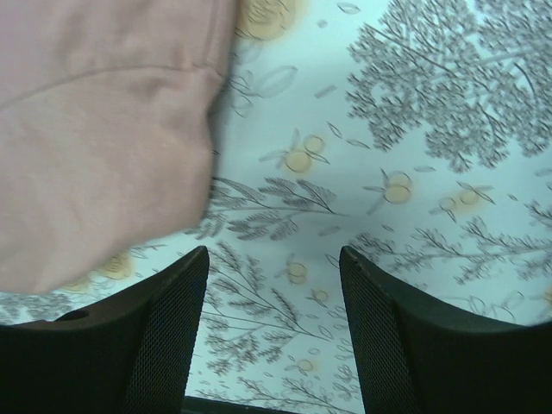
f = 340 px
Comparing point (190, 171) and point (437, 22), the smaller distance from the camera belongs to point (437, 22).
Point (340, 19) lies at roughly 133 millimeters from the camera.
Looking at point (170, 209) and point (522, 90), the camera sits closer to point (522, 90).
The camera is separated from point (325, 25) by 135 millimeters.
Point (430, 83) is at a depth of 134 millimeters.
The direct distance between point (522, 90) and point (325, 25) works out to 79 millimeters.
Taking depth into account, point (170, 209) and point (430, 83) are 133 millimeters apart.
